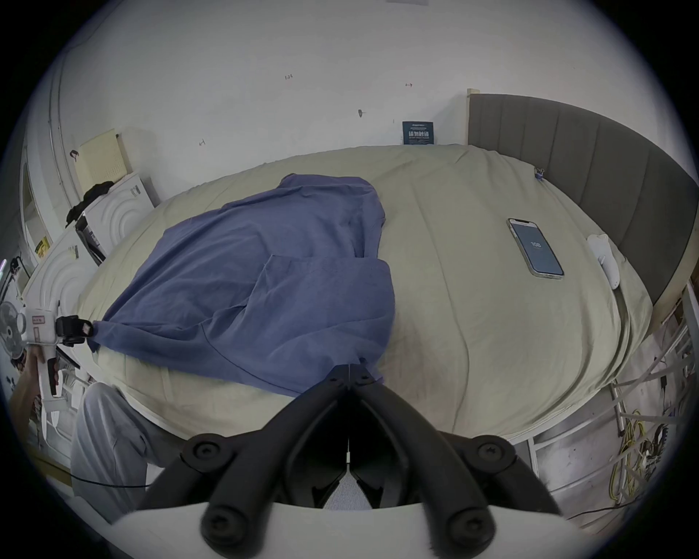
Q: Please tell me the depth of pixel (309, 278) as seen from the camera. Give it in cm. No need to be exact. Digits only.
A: 22
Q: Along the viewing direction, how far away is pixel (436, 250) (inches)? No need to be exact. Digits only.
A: 11
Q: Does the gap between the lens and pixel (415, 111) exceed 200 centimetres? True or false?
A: False
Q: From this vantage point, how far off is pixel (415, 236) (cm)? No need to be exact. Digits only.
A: 31
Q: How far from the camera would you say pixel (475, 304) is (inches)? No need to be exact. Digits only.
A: 8
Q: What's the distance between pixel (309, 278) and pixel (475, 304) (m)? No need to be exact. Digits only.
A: 0.19
